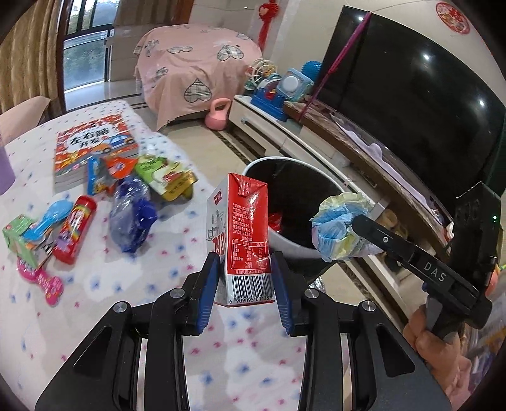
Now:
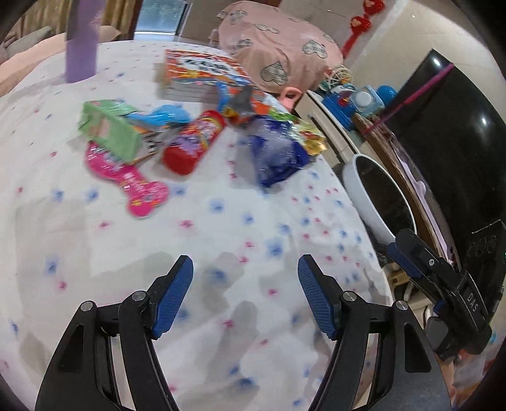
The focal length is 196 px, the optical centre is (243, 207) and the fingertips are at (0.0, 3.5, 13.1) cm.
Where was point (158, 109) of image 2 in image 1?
[46, 213]
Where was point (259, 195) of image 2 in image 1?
[128, 262]
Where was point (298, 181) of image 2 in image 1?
[170, 230]
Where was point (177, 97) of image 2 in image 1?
[66, 186]
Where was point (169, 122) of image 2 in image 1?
[50, 226]
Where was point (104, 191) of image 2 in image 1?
[33, 291]
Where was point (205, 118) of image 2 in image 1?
[75, 208]
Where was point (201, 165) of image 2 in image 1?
[82, 250]
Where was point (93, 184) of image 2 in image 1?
[26, 287]
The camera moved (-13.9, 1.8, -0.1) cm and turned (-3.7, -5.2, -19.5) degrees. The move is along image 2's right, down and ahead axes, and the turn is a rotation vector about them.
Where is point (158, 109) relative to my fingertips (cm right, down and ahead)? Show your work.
In image 1: (46, 213)
Lens distortion: too large to triangulate
Depth ~ 17.8 cm
Right of the camera ~ -9.2 cm
Down from the camera ~ -10.7 cm
Offset = (right, down, depth) - fingertips = (-9.2, -10.7, 17.8) - (0.0, 3.5, 13.1) = (-9.2, -14.2, 4.7) cm
Between the fingers? no
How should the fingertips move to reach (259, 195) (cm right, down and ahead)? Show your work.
In image 1: (128, 262)
Lens distortion: too large to triangulate
Depth ~ 19.8 cm
Right of the camera = (x - centre x) * depth / focal length = (259 - 243) * 19.8 / 196 = 1.6 cm
Down from the camera = (y - centre y) * depth / focal length = (195 - 207) * 19.8 / 196 = -1.2 cm
Offset = (right, down, depth) - fingertips = (1.6, -1.2, 19.8) - (0.0, 3.5, 13.1) = (1.6, -4.7, 6.7) cm
Between the fingers? no
